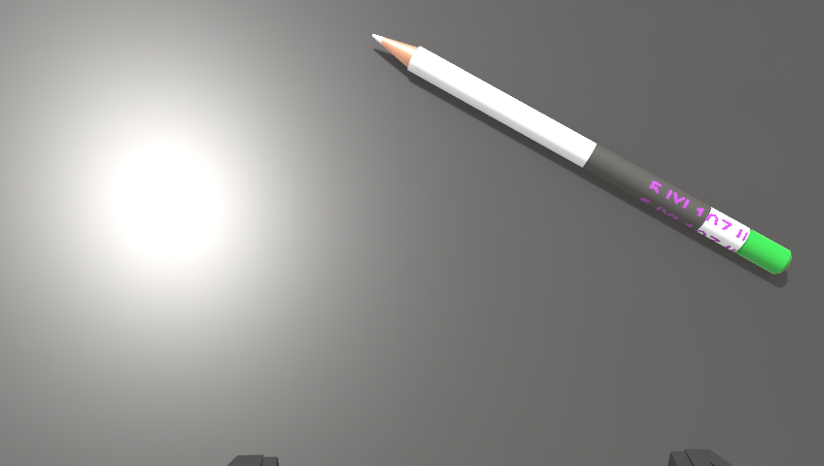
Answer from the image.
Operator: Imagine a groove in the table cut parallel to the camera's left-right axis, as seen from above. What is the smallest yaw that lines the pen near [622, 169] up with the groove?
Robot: 29 deg.
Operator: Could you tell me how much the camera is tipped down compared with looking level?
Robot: 62 deg.
